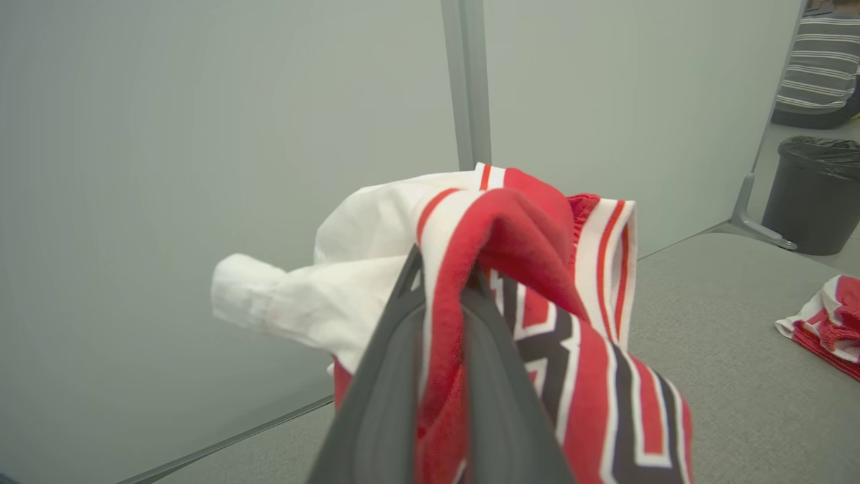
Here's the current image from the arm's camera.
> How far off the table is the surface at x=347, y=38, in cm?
42.0
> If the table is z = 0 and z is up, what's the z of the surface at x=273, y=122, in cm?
33.3
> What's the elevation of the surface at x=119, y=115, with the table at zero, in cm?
37.2
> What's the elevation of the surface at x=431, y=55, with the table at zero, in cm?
38.8
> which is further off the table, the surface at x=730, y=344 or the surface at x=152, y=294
surface at x=152, y=294
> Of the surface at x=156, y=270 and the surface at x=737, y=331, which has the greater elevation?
surface at x=156, y=270
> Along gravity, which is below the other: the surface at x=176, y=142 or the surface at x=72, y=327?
surface at x=72, y=327
